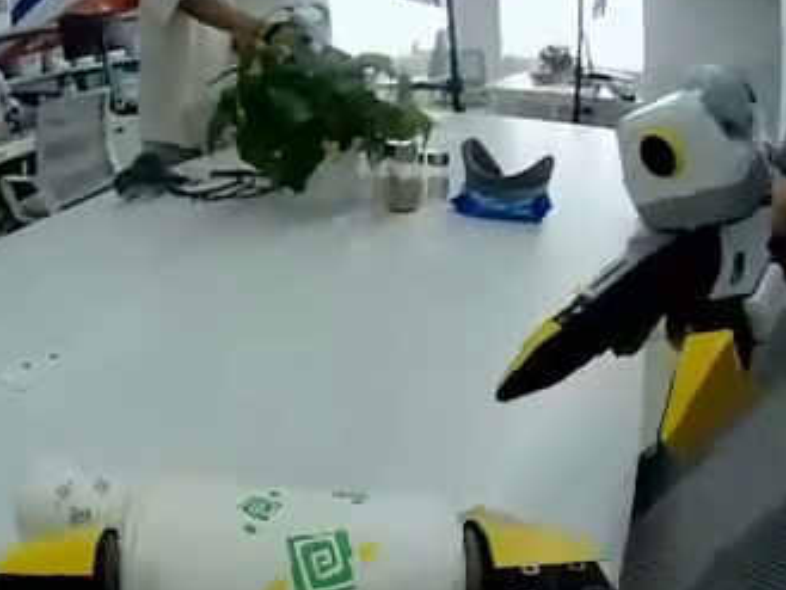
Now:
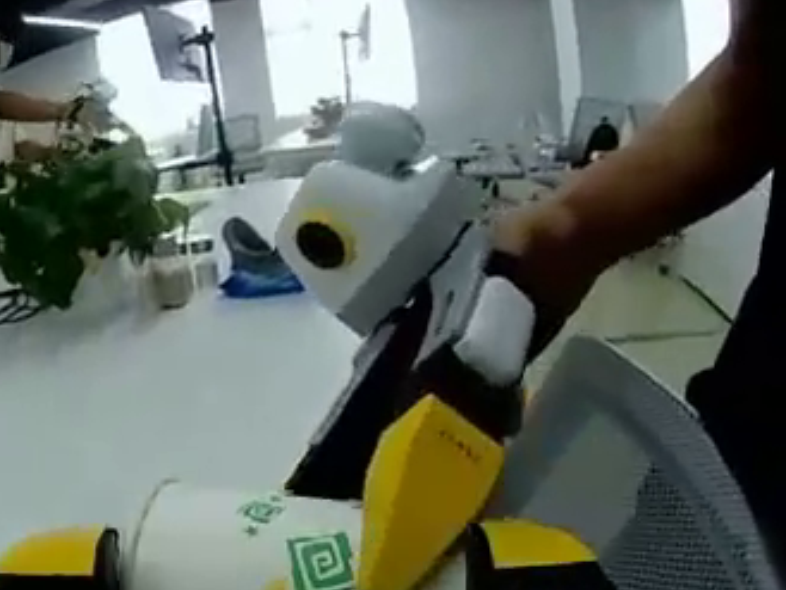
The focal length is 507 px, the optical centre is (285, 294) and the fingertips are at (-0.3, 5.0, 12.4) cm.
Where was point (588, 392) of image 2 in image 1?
out of view
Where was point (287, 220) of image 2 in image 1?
[634, 129]
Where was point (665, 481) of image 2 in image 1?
out of view
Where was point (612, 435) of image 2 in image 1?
out of view
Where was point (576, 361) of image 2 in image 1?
[785, 333]
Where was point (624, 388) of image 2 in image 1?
out of view
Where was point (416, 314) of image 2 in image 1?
[695, 247]
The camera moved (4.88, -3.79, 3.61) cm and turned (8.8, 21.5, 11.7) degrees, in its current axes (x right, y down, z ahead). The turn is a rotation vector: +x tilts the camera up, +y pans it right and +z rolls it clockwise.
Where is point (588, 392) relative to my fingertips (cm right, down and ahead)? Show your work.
Same point in image 1: out of view, so can't triangulate
Depth ≈ 27.9 cm
Right of the camera ≈ 19.5 cm
Down from the camera ≈ 6.3 cm
Offset = (right, down, depth) - fingertips = (19.5, 6.3, 27.9) - (-0.3, 5.0, 12.4) = (19.8, 1.3, 15.5) cm
Between the fingers? no
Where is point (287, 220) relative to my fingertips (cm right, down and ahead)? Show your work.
Same point in image 1: (634, 129)
Lens distortion: too large to triangulate
Depth ≈ 21.7 cm
Right of the camera = (x - centre x) × depth / focal length = (287 - 285) × 21.7 / 507 = 0.1 cm
Down from the camera = (y - centre y) × depth / focal length = (220 - 294) × 21.7 / 507 = -3.2 cm
Offset = (right, down, depth) - fingertips = (0.1, -3.2, 21.7) - (-0.3, 5.0, 12.4) = (0.4, -8.2, 9.3) cm
Between the fingers? no
